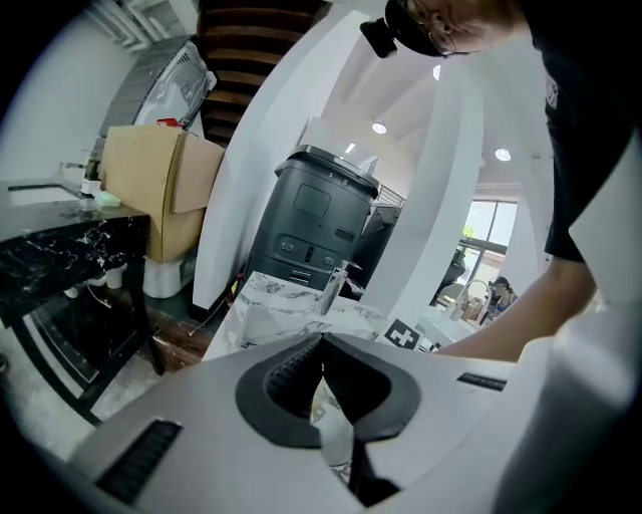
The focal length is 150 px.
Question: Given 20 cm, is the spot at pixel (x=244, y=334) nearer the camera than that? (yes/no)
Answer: no

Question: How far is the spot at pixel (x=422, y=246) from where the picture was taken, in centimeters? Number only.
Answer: 52.3

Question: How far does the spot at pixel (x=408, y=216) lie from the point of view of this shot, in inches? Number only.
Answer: 25.4

